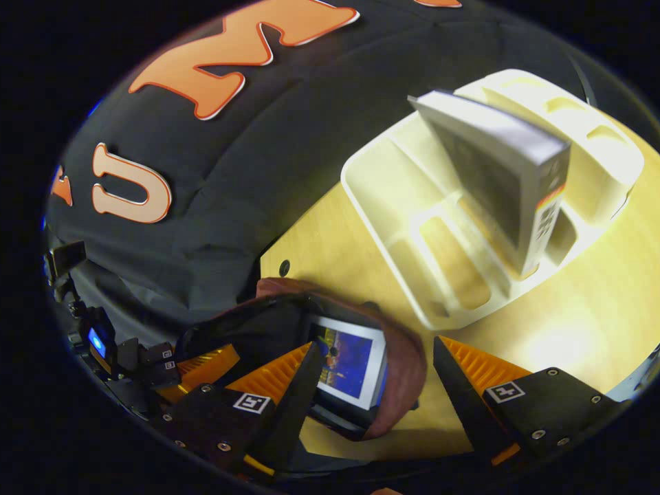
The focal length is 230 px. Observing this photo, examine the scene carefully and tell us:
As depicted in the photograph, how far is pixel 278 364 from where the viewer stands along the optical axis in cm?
11.4

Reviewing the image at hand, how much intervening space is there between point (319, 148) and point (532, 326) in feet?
1.756

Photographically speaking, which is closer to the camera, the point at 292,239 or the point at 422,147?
the point at 422,147

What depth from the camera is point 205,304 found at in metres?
0.647

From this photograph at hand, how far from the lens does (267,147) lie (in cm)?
40.5

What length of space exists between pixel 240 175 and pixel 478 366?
20.87 inches

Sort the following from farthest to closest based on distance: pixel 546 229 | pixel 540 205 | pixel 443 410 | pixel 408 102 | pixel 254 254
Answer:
pixel 254 254
pixel 408 102
pixel 443 410
pixel 546 229
pixel 540 205

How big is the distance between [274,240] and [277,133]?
0.412m

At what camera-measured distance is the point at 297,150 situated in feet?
1.433

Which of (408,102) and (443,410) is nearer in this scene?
(443,410)

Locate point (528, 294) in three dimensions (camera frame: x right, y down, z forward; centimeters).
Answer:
(25.0, 6.8, 19.0)

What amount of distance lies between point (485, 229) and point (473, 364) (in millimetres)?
251

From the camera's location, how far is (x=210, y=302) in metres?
0.658

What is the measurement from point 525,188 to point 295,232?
59.7 centimetres

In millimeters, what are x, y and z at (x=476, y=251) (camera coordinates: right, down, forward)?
(204, 5, 262)

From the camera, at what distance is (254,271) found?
30.14 inches

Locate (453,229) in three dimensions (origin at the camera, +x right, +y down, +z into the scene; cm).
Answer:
(18.7, -3.3, 29.9)

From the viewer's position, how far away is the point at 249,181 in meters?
0.472

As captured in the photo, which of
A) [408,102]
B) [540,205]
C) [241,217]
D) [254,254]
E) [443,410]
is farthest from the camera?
[254,254]

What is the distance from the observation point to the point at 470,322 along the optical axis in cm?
23.6

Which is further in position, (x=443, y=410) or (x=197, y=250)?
(x=197, y=250)

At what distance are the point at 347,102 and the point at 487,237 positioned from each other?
0.384 meters

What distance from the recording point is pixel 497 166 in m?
0.098
